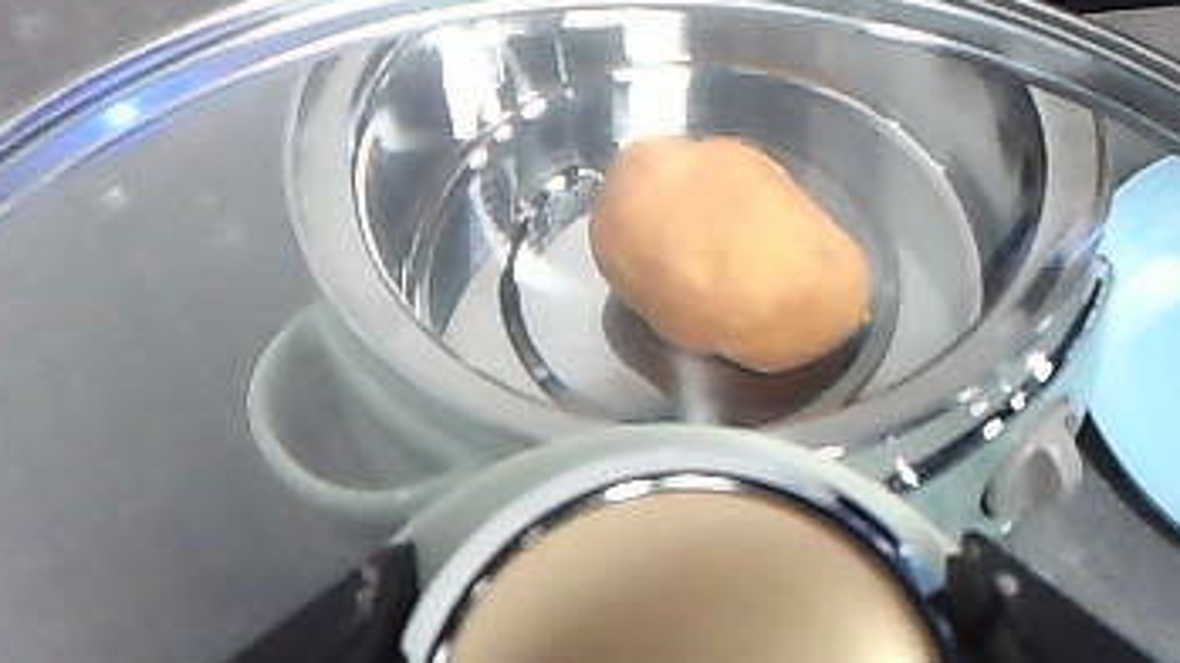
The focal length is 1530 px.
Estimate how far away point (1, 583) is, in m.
0.515
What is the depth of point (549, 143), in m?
0.500
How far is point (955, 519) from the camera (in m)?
0.421
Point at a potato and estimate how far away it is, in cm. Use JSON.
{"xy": [715, 245], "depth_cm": 45.8}
